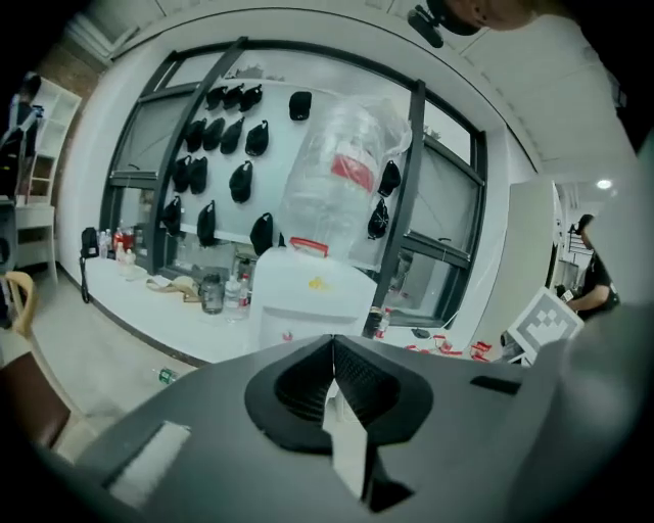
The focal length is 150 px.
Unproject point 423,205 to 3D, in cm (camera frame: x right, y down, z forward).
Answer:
(69.4, -39.8, 100.1)

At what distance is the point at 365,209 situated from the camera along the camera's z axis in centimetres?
38.5

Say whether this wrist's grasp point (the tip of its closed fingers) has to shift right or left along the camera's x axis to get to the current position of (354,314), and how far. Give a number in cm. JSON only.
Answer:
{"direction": "right", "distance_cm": 5.5}

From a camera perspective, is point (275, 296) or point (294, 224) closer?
point (275, 296)

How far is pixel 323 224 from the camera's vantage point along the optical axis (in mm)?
369

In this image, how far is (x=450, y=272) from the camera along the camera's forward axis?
1.300 meters

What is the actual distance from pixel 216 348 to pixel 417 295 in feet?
4.903

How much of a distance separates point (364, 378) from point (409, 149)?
4.340 feet

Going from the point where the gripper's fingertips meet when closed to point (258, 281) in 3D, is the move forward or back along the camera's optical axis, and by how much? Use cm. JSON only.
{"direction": "forward", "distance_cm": 20.2}

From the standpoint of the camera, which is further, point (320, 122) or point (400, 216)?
point (400, 216)

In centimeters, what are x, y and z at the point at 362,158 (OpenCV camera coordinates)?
(8.3, -25.5, 34.4)

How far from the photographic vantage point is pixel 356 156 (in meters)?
0.337

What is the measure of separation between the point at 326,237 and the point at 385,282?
773 millimetres

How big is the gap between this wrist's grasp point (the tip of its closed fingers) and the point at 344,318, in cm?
30.6

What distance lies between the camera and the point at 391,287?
1.190 metres

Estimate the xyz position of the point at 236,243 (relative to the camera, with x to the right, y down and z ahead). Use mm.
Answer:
(-623, -108, 941)

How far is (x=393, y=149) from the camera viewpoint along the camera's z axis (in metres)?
0.384

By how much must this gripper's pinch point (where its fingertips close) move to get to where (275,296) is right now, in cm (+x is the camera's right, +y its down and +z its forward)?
(-12.7, 2.8, 21.4)

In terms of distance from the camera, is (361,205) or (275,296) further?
(361,205)

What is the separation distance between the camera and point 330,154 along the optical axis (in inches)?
13.00

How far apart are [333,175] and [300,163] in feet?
0.320

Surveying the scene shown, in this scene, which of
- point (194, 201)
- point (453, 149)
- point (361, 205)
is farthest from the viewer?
point (453, 149)

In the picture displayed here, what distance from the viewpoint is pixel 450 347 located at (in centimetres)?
69.9

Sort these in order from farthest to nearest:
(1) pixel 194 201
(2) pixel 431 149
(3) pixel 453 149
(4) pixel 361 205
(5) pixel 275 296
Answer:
(3) pixel 453 149, (2) pixel 431 149, (1) pixel 194 201, (4) pixel 361 205, (5) pixel 275 296

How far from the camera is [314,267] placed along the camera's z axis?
0.336m

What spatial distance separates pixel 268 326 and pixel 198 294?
0.663 metres

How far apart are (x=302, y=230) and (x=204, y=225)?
0.847 meters
